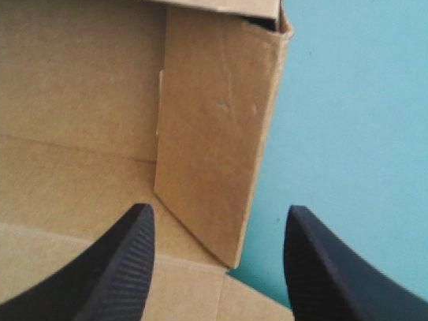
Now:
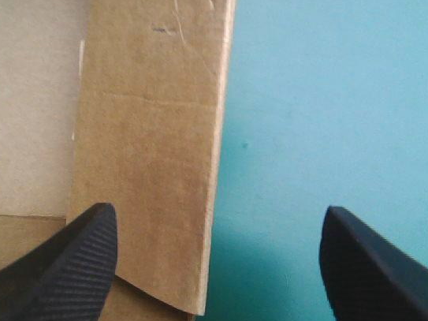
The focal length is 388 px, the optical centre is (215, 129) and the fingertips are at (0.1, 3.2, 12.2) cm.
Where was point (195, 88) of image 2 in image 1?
[239, 154]
